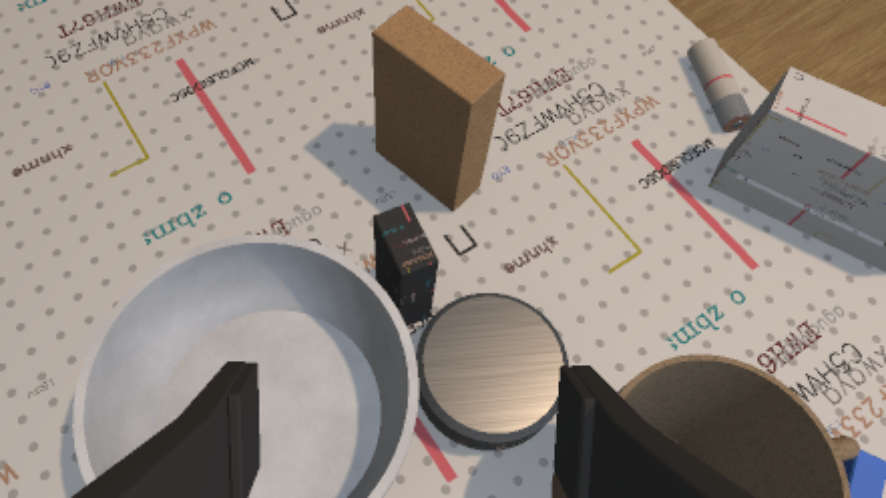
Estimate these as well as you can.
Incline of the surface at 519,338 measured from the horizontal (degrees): 0
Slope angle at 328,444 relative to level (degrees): 0
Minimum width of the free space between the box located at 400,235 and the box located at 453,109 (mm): 51
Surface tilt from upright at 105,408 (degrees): 6
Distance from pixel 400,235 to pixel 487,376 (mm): 91
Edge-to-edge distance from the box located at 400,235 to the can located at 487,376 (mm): 7
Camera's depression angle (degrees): 64
